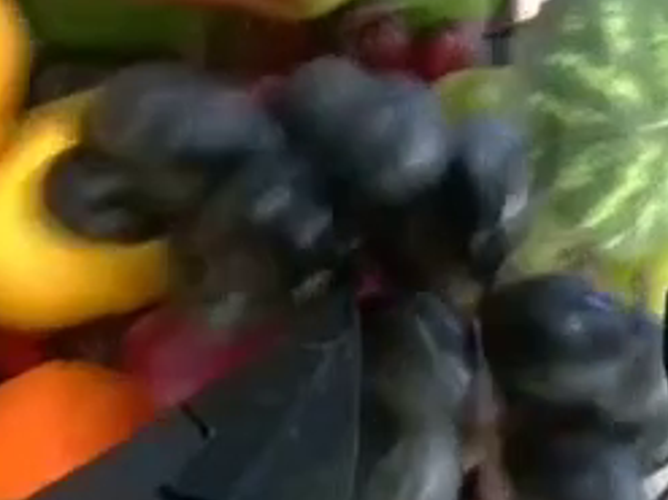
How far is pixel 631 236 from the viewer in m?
0.162

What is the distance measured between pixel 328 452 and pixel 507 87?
9.8 cm

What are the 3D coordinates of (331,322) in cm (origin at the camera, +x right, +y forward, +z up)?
(0.0, 9.4, -0.8)

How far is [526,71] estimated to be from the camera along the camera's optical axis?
0.531 feet

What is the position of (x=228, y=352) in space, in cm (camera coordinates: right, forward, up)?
(-1.7, 15.3, -1.7)

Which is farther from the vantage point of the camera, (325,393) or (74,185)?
(74,185)

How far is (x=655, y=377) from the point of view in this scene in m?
0.123

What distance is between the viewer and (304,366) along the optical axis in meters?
0.083

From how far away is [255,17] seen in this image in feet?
0.577

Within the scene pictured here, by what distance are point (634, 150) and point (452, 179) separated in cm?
4.8

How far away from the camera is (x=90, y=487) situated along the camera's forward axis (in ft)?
0.212

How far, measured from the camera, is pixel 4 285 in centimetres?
16.9

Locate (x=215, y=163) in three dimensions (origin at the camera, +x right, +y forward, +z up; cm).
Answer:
(-1.7, 13.4, 1.3)

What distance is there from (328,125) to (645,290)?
0.271ft

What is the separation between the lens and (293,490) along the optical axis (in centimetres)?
7.5

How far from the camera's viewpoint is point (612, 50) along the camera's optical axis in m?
0.157

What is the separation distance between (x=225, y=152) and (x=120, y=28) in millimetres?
65

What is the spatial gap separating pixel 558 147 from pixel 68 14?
102 mm

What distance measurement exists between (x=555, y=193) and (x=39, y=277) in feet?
0.314
